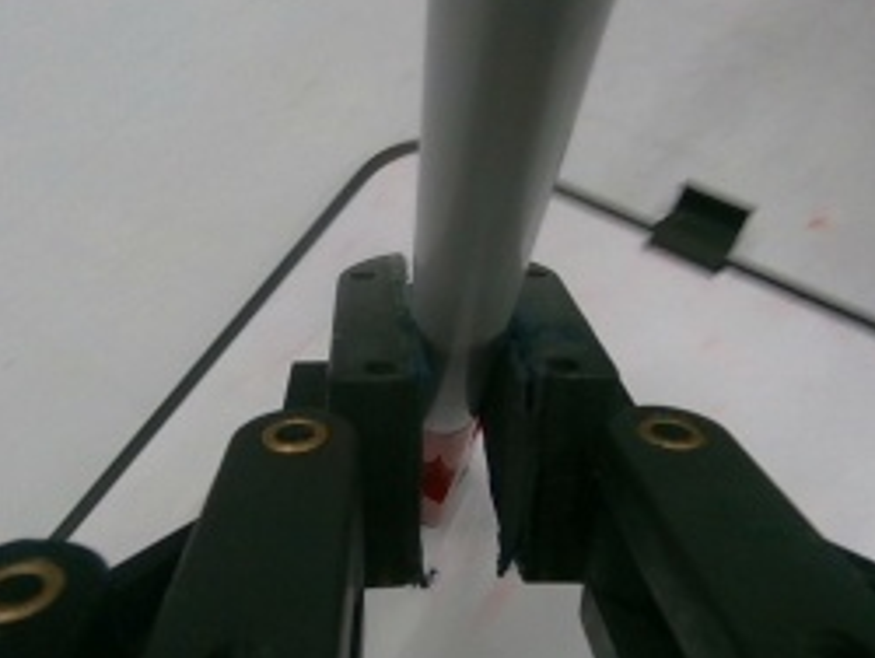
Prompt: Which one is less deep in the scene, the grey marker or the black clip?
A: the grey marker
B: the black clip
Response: A

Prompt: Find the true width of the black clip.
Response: 0.015 m

